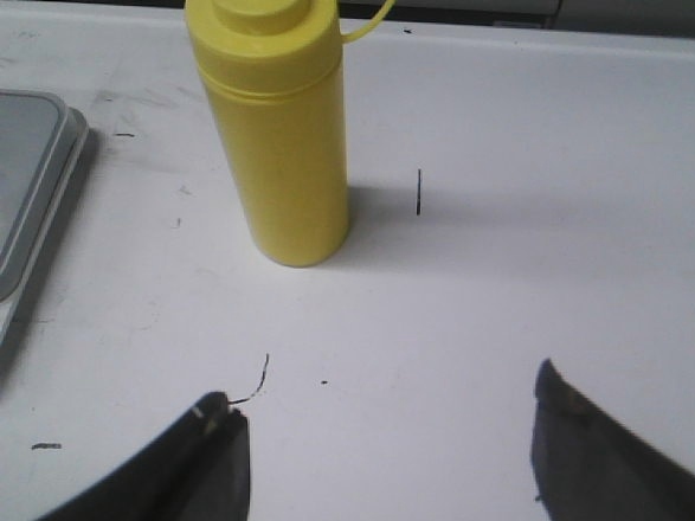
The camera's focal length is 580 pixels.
Question: Is the bottle at (266,53) on the right-hand or left-hand side of the scale at (43,133) in this picture?
(1) left (2) right
Answer: 2

Question: To get the bottle at (266,53) over to the scale at (43,133), would it have to move closer to the camera or farther from the camera?
(1) farther (2) closer
Answer: 1

